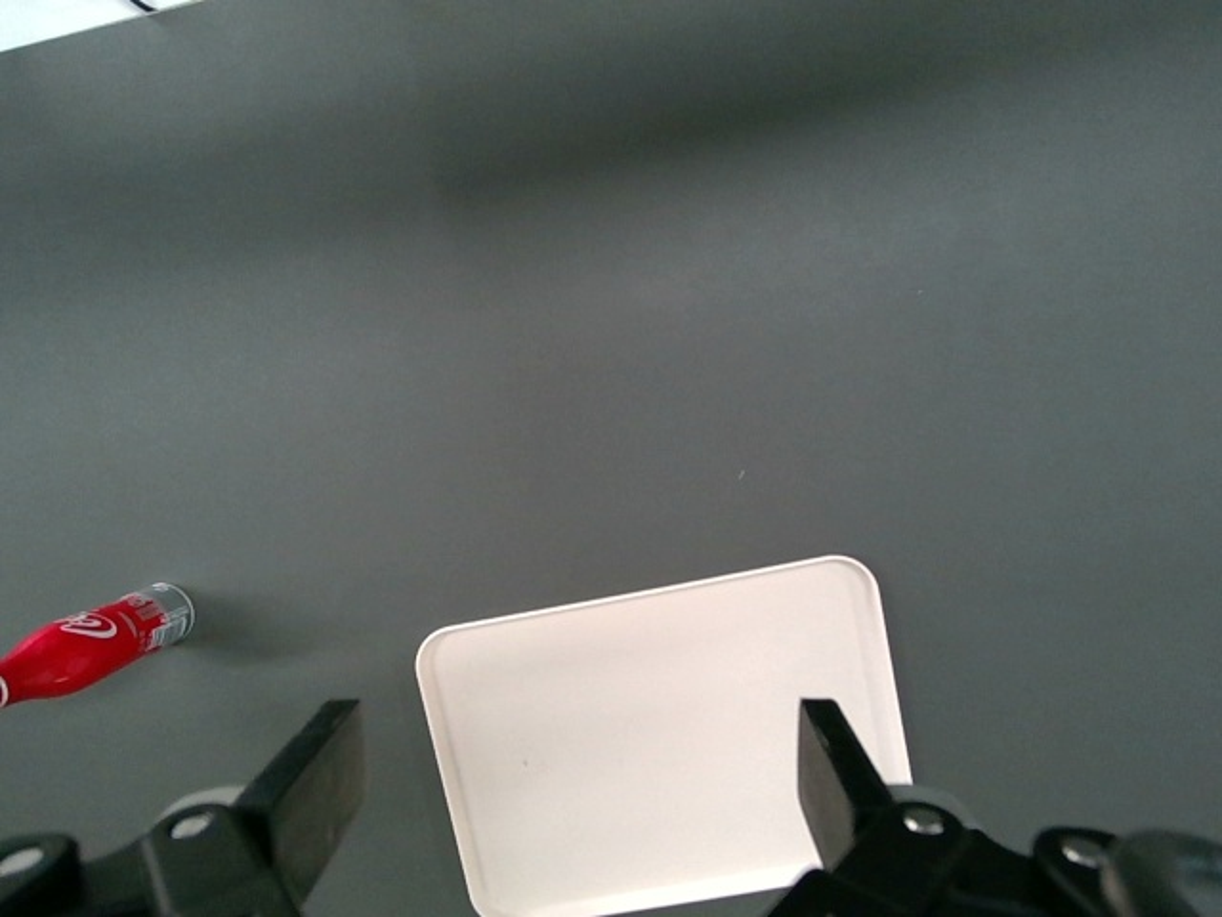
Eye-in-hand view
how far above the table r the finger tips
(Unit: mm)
I'd estimate 435 mm.
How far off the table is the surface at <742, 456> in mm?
Its height is 0 mm.
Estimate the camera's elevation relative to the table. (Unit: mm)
The camera is at 585 mm.
